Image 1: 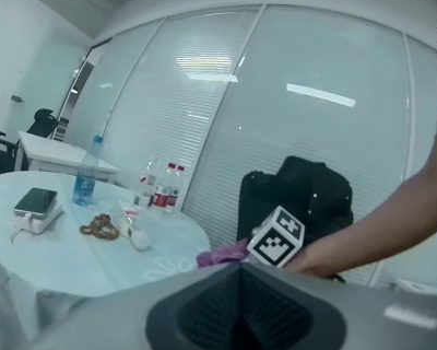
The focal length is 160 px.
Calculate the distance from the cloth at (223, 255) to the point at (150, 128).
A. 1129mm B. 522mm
A
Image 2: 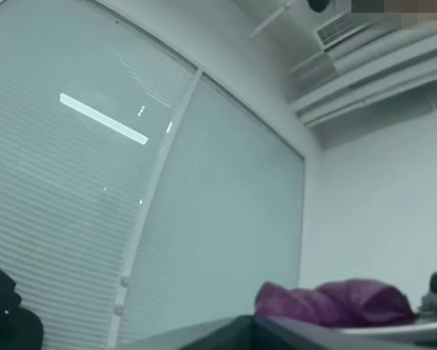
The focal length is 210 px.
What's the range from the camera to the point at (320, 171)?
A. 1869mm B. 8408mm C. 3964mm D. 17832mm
A
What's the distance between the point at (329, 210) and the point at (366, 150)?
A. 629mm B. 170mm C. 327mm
A
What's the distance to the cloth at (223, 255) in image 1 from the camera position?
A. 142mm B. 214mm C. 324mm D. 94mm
C
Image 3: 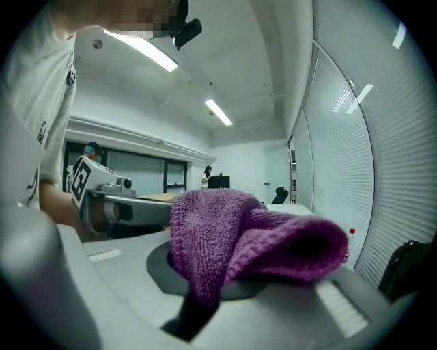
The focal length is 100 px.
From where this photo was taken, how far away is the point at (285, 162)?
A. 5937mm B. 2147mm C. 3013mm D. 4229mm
C
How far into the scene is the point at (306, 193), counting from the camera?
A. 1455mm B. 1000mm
A
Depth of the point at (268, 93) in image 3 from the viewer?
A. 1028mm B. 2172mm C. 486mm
B
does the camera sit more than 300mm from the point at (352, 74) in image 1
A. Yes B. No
A
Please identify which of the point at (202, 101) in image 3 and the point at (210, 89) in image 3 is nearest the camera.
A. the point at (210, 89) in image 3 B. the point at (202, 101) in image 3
A
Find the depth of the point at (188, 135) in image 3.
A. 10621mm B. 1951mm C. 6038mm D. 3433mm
D
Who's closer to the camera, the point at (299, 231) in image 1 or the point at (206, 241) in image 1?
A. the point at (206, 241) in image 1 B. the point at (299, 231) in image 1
B
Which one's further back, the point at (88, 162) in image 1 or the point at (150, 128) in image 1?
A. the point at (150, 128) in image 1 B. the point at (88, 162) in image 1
A
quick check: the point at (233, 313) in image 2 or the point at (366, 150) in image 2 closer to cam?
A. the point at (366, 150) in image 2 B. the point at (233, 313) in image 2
B
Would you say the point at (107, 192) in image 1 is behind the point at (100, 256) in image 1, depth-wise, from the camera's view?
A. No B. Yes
B
